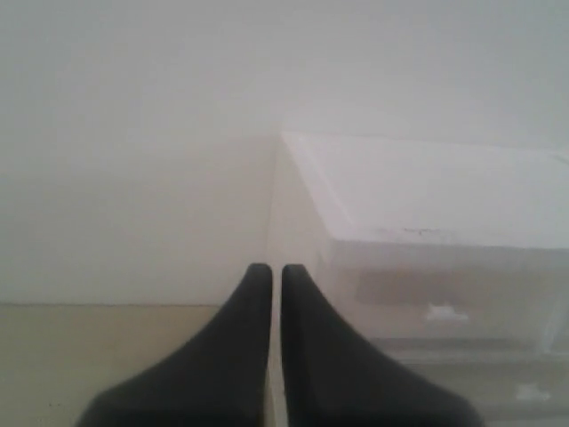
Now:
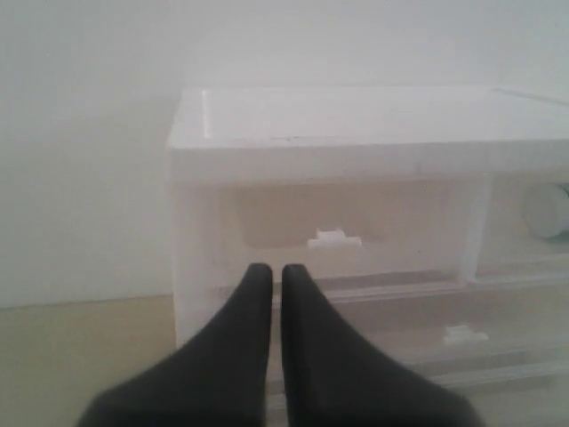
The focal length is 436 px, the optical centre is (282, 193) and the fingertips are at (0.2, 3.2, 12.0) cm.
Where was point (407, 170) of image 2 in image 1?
[515, 268]
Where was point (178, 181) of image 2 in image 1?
[335, 263]
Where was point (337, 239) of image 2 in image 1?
[448, 315]
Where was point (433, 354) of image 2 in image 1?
[505, 405]
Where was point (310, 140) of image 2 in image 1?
[439, 237]
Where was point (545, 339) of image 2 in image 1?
out of view
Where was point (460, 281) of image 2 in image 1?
[537, 352]
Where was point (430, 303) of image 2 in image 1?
[510, 367]
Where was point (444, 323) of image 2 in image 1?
[519, 382]
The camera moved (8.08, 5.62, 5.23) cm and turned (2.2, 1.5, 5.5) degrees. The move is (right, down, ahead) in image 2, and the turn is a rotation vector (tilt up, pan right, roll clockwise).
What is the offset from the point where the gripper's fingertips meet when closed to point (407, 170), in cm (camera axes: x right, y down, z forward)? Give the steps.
In image 1: (515, 268)
Lens distortion: small
Corrected for the turn = (515, 268) rotated by (-2.2, -1.5, -5.5) degrees = (509, 262)
Disparity in x = 509 - 407 = 102 px
Pixels from centre = 509 - 282 = 227 px
Depth = (focal length * move right - pixels from centre * move ahead) / disparity = (436 * 8.08 - 227 * 5.23) / 102 = (3522.88 - 1187.21) / 102 = 2335.67 / 102 = 22.9 cm
Right of the camera = (x - centre x) * depth / focal length = (407 - 282) * 22.9 / 436 = 6.6 cm
Down from the camera = (y - centre y) * depth / focal length = (170 - 193) * 22.9 / 436 = -1.2 cm
Offset = (right, down, depth) - fingertips = (6.6, -1.2, 22.9) - (0.2, 3.2, 12.0) = (6.4, -4.4, 10.9) cm
Between the fingers? no
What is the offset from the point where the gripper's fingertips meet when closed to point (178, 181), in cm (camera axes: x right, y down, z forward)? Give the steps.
In image 1: (335, 263)
Lens distortion: small
Corrected for the turn = (335, 263) rotated by (-2.2, -1.5, -5.5) degrees = (331, 275)
Disparity in x = 331 - 178 = 153 px
Pixels from centre = 331 - 282 = 49 px
Depth = (focal length * move right - pixels from centre * move ahead) / disparity = (436 * 8.08 - 49 * 5.23) / 153 = (3522.88 - 256.27) / 153 = 3266.61 / 153 = 21.4 cm
Right of the camera = (x - centre x) * depth / focal length = (178 - 282) * 21.4 / 436 = -5.1 cm
Down from the camera = (y - centre y) * depth / focal length = (181 - 193) * 21.4 / 436 = -0.6 cm
Offset = (right, down, depth) - fingertips = (-5.1, -0.6, 21.4) - (0.2, 3.2, 12.0) = (-5.3, -3.8, 9.4) cm
Between the fingers? no
